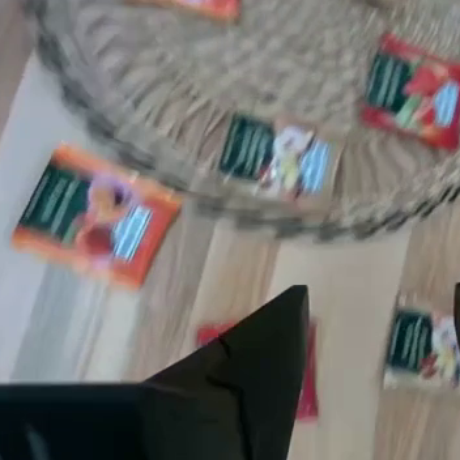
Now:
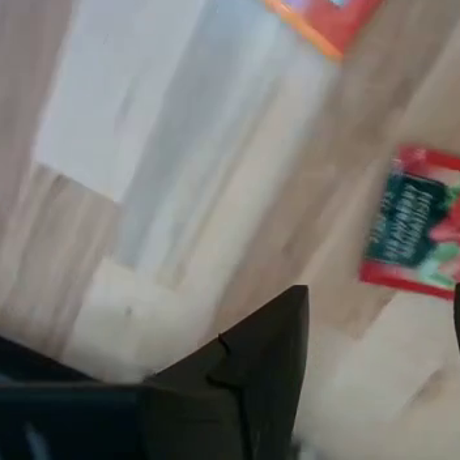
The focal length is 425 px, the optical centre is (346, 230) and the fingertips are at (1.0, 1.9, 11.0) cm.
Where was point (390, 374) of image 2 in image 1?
out of view
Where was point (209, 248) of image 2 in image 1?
out of view
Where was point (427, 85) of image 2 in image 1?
[202, 286]
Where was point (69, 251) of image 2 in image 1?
out of view
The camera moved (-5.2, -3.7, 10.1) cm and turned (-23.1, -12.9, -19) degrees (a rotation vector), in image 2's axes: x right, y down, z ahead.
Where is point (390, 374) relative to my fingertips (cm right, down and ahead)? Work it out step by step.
Match in image 1: out of view, so can't triangulate
Depth ≈ 21.9 cm
Right of the camera = (x − centre x) × depth ÷ focal length = (390 − 346) × 21.9 ÷ 425 = 2.3 cm
Down from the camera = (y − centre y) × depth ÷ focal length = (374 − 230) × 21.9 ÷ 425 = 7.4 cm
Offset = (right, down, depth) − fingertips = (2.3, 7.4, 21.9) − (1.0, 1.9, 11.0) = (1.3, 5.5, 10.9) cm
Would closing now pinch that exact spot? no
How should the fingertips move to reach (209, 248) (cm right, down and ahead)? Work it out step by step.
Match in image 1: out of view, so can't triangulate
Depth ≈ 19.6 cm
Right of the camera = (x − centre x) × depth ÷ focal length = (209 − 346) × 19.6 ÷ 425 = -6.3 cm
Down from the camera = (y − centre y) × depth ÷ focal length = (248 − 230) × 19.6 ÷ 425 = 0.8 cm
Offset = (right, down, depth) − fingertips = (-6.3, 0.8, 19.6) − (1.0, 1.9, 11.0) = (-7.3, -1.1, 8.6) cm
Would closing now pinch that exact spot? no
